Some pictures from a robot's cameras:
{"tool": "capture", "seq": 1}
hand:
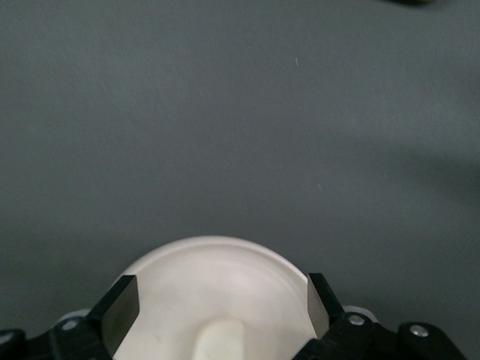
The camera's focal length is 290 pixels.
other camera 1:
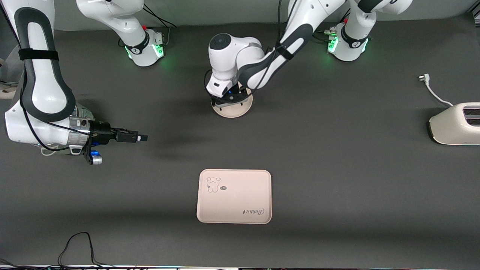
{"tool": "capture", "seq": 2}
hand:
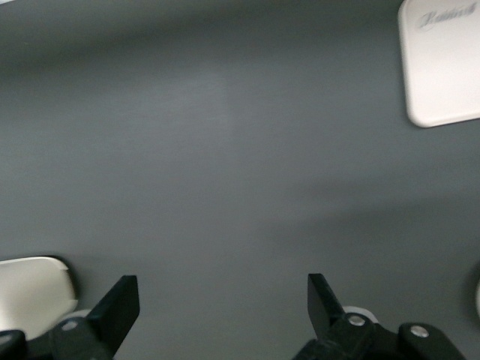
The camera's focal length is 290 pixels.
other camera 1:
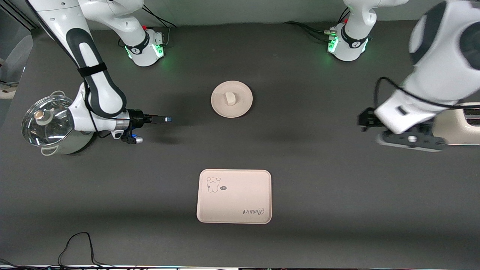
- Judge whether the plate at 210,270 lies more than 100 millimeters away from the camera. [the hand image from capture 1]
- yes
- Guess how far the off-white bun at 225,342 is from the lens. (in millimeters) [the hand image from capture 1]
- Maybe 246 millimeters.
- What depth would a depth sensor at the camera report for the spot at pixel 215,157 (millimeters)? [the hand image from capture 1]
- Maybe 257 millimeters.
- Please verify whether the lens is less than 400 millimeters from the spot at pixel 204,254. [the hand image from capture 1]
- yes
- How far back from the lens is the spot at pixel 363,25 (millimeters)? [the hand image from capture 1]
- It's roughly 256 millimeters from the lens.
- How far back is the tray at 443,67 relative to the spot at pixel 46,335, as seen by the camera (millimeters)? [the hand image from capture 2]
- 381 millimeters behind.
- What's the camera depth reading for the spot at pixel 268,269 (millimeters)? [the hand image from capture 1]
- Around 245 millimeters.
